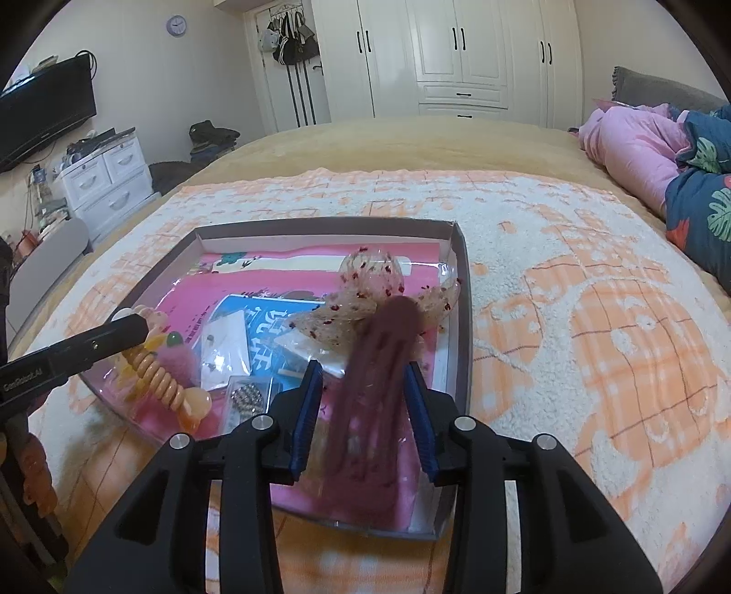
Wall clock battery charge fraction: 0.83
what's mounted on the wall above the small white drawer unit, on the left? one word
TV
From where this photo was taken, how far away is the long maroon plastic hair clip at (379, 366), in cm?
12.7cm
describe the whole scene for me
A black gripper is reaching over a grey-rimmed, pink-bottomed box of small accessories that sits on a bed with an orange and white patterned cover. A long maroon object is between the gripper's fingers, with a sheer dotted scrunchie, a coiled band and small clear packets also in the box. Behind the bed are white cabinets, a wall-mounted TV, a small white drawer unit and some bunched-up bedding.
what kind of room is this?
a bedroom
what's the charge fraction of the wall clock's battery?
The wall clock's battery charge fraction is 0.83.
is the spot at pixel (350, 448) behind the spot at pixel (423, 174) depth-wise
No
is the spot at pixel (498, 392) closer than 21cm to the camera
Yes
